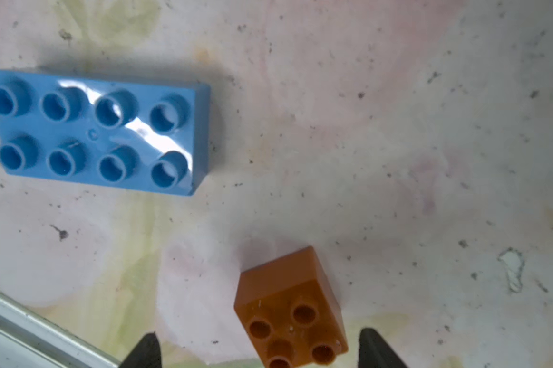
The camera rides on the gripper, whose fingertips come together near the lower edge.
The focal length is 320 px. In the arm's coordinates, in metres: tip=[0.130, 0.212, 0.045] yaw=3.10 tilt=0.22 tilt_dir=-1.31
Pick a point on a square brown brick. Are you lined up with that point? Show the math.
Square brown brick: at (291, 315)
Going straight down, the gripper lands at: (260, 315)
Error right in the image: about 0.011 m
Error up in the image: about 0.003 m
Image right, in the arm's axes = (cos(yaw), sin(yaw)) = (cos(3.10), sin(3.10)) = (-0.999, 0.042)
Image up, in the arm's axes = (-sin(yaw), cos(yaw)) = (-0.042, -0.999)
Move = error right * image right + error up * image up = 0.011 * (-0.999, 0.042) + 0.003 * (-0.042, -0.999) = (-0.011, -0.003) m
Target = tip + move = (0.130, 0.212) + (-0.011, -0.003) = (0.119, 0.209) m
Length of the move = sqrt((-0.011)^2 + (-0.003)^2) = 0.011 m
Lined up (within 0.02 m)? 0.011 < 0.02, so yes
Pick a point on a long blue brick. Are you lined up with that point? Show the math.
Long blue brick: at (101, 129)
Going straight down, the gripper lands at: (260, 315)
Error right in the image: about -0.050 m
Error up in the image: about 0.060 m
Image right, in the arm's axes = (cos(yaw), sin(yaw)) = (cos(3.10), sin(3.10)) = (-0.999, 0.042)
Image up, in the arm's axes = (-sin(yaw), cos(yaw)) = (-0.042, -0.999)
Move = error right * image right + error up * image up = -0.050 * (-0.999, 0.042) + 0.060 * (-0.042, -0.999) = (0.047, -0.062) m
Target = tip + move = (0.130, 0.212) + (0.047, -0.062) = (0.177, 0.150) m
Length of the move = sqrt(0.047^2 + (-0.062)^2) = 0.078 m
Lined up (within 0.02 m)? 0.078 >= 0.02, so no
